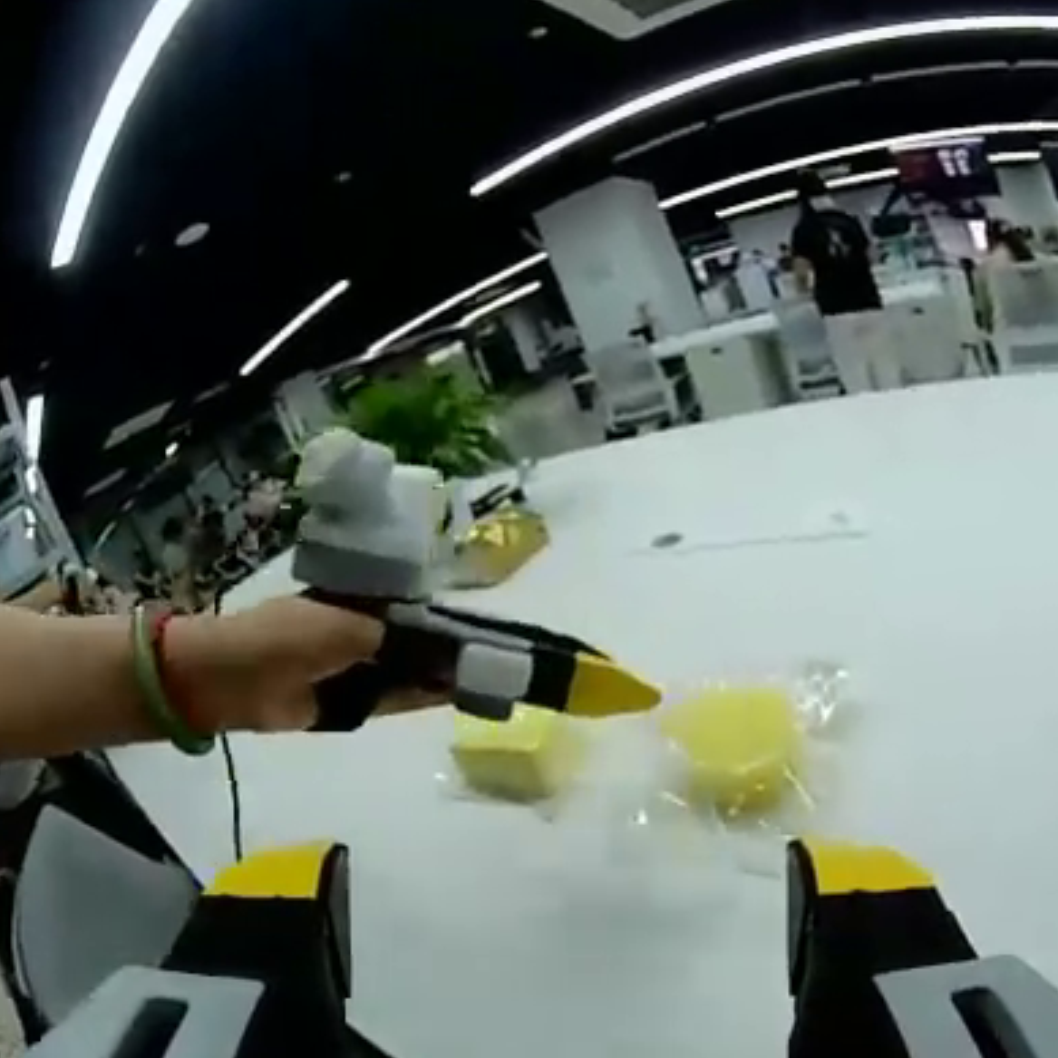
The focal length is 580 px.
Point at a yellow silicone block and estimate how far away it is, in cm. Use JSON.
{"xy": [523, 757], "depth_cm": 38.5}
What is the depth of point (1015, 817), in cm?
21.5
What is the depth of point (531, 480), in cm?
131.4
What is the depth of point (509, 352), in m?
5.316
